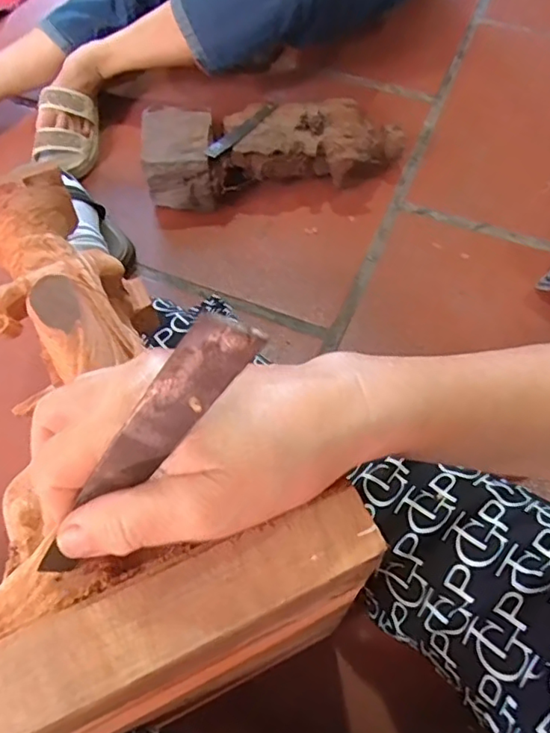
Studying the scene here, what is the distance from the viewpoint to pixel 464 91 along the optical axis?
95.9 centimetres

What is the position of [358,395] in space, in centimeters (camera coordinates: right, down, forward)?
(3.0, 1.1, 20.8)

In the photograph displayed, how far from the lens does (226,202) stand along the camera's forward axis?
33.56 inches

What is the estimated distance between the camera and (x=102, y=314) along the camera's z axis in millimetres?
410

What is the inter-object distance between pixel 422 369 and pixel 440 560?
26.8 cm

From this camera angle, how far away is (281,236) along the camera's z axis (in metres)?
0.842

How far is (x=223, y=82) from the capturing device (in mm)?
1011

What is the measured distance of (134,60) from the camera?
88.1cm

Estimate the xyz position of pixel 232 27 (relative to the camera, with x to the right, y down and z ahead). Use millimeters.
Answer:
(-60, -473, 793)

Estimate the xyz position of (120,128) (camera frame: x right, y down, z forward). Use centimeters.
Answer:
(-26.1, -40.3, 96.1)

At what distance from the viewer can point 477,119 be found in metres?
0.943

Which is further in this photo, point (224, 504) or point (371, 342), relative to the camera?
point (371, 342)

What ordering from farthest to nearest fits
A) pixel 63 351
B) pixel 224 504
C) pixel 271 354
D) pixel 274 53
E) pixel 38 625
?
pixel 274 53
pixel 271 354
pixel 63 351
pixel 38 625
pixel 224 504

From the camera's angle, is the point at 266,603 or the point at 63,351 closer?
the point at 266,603

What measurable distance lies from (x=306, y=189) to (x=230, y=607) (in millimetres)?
764

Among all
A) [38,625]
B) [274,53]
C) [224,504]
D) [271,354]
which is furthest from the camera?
[274,53]

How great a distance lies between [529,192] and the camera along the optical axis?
0.900 m

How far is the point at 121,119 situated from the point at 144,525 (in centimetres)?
97.1

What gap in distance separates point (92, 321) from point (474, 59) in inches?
35.68

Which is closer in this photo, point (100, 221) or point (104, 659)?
point (104, 659)

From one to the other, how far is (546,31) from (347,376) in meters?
1.148

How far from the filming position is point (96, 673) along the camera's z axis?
7.79 inches

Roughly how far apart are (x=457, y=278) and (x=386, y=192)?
18.5 cm
